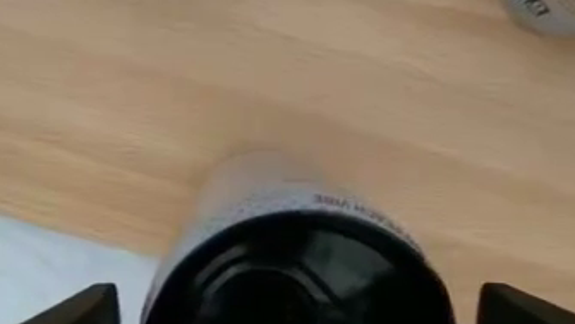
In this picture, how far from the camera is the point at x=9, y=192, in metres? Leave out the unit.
0.23

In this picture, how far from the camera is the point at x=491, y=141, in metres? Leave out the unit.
0.25

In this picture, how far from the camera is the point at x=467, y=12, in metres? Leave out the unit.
0.24

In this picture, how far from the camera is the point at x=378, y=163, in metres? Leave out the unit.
0.25

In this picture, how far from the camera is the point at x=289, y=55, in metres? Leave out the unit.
0.24

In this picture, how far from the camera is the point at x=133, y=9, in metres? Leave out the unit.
0.23

